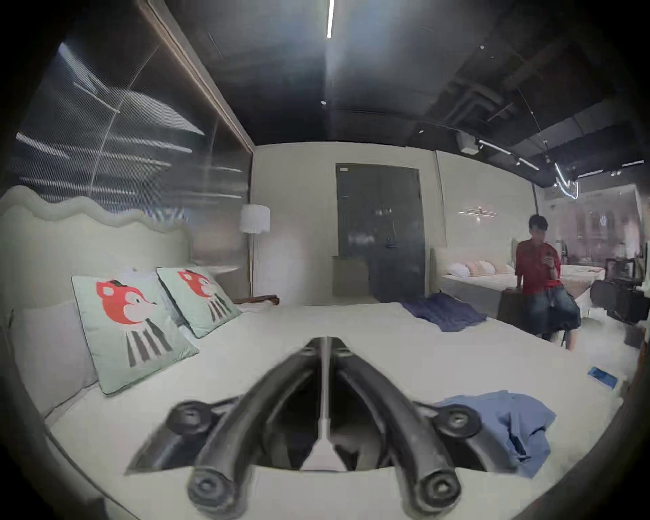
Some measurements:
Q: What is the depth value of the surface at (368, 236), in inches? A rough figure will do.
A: 114
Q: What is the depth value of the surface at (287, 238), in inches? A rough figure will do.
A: 112
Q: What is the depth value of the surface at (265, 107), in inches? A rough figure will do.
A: 104
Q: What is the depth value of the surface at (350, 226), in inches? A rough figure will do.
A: 114
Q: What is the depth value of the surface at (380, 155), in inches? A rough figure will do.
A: 113
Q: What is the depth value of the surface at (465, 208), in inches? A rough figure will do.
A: 114
